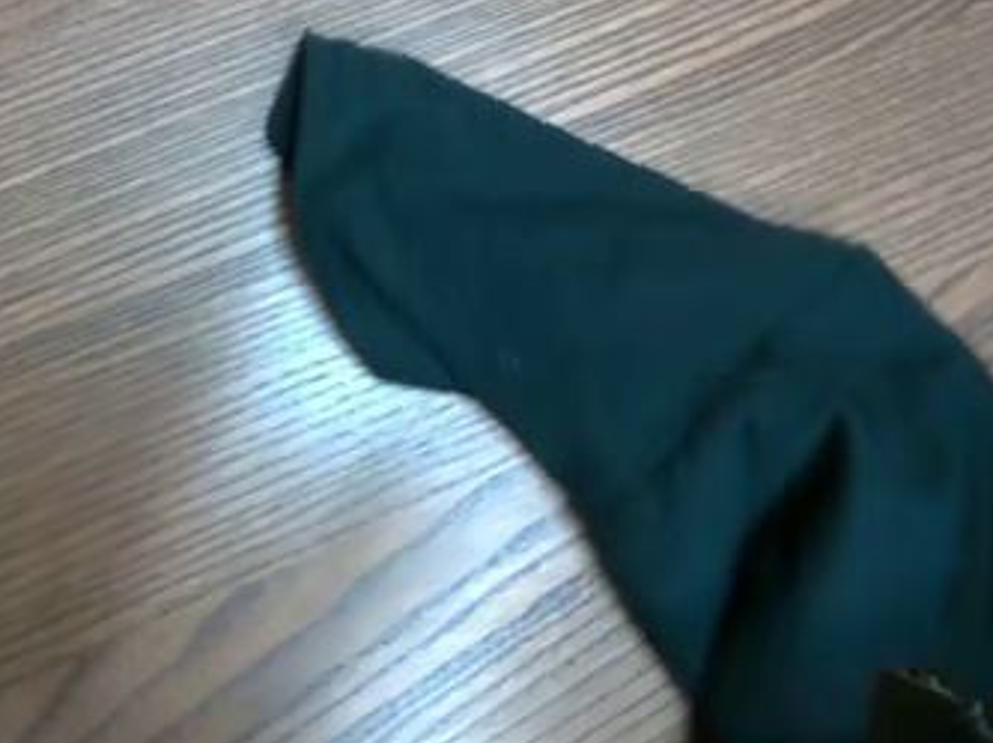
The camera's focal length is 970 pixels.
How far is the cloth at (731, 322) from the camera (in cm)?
31.4
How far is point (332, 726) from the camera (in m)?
0.290
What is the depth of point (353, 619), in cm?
29.2
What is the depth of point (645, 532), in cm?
30.0
